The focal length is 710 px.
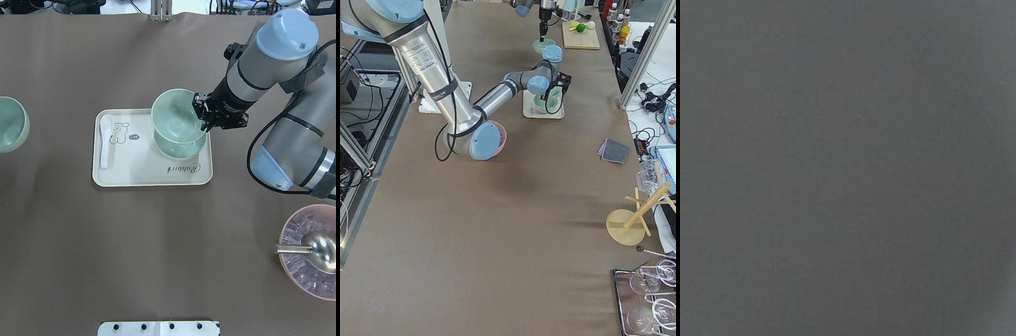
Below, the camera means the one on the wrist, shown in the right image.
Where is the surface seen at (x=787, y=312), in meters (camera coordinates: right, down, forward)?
(-0.021, 0.050, 0.248)

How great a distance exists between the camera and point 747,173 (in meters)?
0.243

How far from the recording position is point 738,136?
0.242 metres

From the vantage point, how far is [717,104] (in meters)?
0.240

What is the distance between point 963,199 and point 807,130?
62 millimetres

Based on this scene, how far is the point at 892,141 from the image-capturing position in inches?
9.91

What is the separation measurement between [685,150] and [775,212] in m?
0.036

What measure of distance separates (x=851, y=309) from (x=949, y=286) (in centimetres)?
3.7

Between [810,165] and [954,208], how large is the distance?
0.055 metres

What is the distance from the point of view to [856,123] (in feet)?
0.816

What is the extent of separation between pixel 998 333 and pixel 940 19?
11.8 centimetres

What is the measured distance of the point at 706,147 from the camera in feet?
0.787

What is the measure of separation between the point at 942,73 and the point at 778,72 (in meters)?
0.058

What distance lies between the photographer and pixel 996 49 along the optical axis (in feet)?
0.843

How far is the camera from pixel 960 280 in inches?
10.21

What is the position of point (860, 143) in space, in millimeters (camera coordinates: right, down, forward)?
(5, -9, 250)

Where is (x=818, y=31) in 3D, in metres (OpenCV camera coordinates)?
(-0.010, -0.046, 0.245)

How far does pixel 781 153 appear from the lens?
0.245 meters
